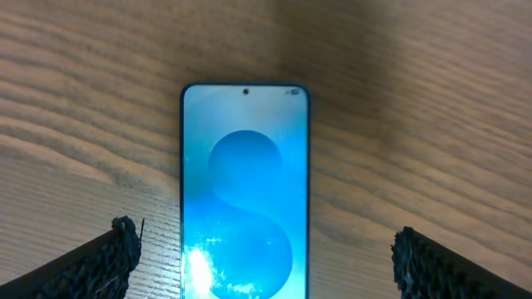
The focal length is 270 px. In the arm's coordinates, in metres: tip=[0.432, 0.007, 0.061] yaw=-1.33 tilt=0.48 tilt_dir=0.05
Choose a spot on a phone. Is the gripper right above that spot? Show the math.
Phone: pixel (246, 128)
Where the gripper would land: (255, 209)
Gap right in the picture ≈ -0.006 m
Gap up in the picture ≈ 0.047 m
Picture right, in the arm's axes = (cos(yaw), sin(yaw)) = (cos(-1.33), sin(-1.33)) = (0.238, -0.971)
Picture up, in the arm's axes = (-sin(yaw), cos(yaw)) = (0.971, 0.238)
Move = gap right * picture right + gap up * picture up = -0.006 * (0.238, -0.971) + 0.047 * (0.971, 0.238) = (0.044, 0.017) m
New position = tip + move = (0.432, 0.007) + (0.044, 0.017) = (0.476, 0.024) m
Length of the move = sqrt(0.044^2 + 0.017^2) = 0.047 m
Lined up (within 0.02 m)? 0.047 >= 0.02, so no
